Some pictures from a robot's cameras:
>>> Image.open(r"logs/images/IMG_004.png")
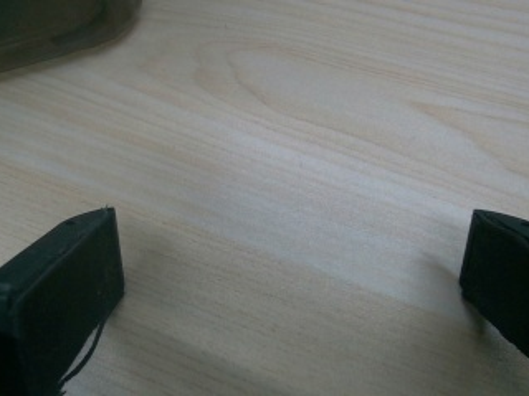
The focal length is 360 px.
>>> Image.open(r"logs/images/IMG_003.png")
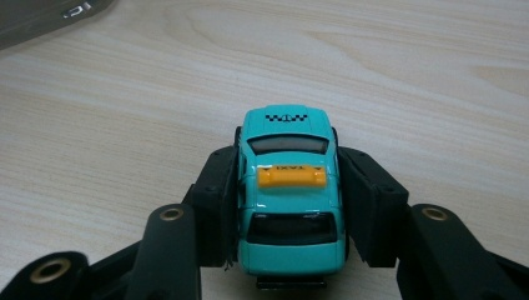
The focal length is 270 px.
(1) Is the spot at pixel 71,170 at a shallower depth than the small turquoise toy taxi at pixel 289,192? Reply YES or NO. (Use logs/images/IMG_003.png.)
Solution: NO
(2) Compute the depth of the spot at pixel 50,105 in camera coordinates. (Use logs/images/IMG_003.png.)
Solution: 13.3 centimeters
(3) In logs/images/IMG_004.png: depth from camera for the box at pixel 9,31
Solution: 13.5 centimeters
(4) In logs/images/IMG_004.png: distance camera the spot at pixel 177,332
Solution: 9.2 centimeters
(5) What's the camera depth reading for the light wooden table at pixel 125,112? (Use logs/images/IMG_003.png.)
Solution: 13.1 centimeters
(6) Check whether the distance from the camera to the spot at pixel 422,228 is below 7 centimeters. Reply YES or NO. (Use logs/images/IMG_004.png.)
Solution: NO
